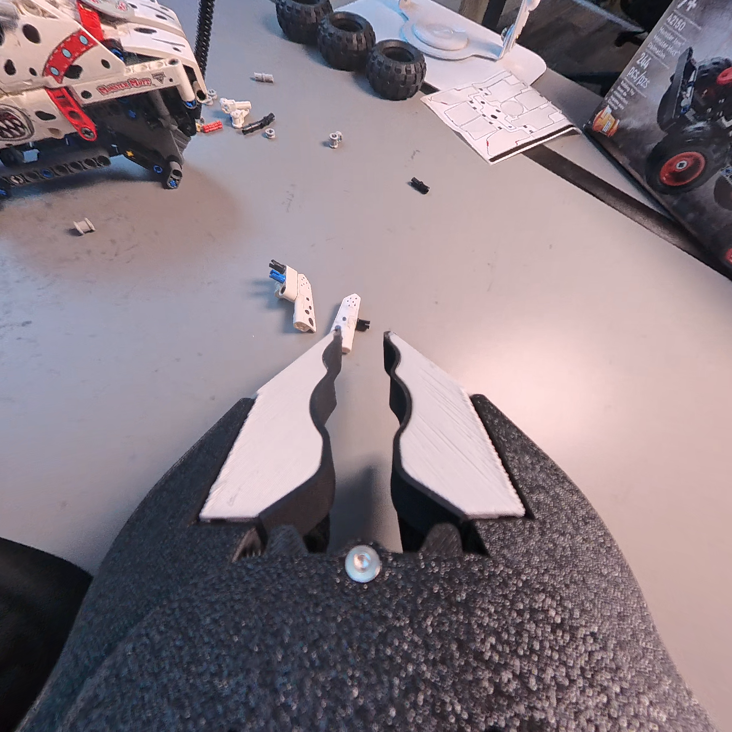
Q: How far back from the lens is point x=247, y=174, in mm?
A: 231 millimetres
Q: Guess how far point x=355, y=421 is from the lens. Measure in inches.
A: 6.6 inches
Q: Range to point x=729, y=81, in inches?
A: 8.7 inches
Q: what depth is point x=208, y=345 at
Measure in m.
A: 0.174 metres
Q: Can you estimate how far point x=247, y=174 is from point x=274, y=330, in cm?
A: 13.7 centimetres
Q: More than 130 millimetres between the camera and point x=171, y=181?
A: Yes
